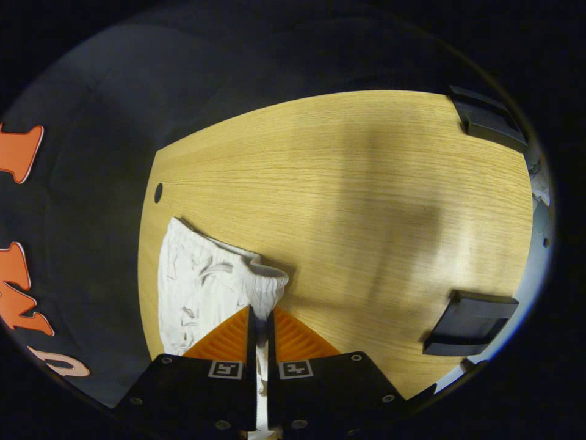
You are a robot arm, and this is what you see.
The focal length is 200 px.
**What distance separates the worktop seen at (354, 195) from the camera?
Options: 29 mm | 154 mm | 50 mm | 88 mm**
154 mm

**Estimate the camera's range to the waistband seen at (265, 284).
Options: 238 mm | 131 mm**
131 mm

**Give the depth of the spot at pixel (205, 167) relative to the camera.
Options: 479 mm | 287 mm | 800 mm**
287 mm

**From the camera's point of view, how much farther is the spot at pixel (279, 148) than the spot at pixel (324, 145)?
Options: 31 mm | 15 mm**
31 mm

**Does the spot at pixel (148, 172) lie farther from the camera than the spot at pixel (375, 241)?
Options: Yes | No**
Yes

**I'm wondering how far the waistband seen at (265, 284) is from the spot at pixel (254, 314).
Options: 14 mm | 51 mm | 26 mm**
26 mm

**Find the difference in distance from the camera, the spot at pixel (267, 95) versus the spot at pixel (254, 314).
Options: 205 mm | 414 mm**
414 mm

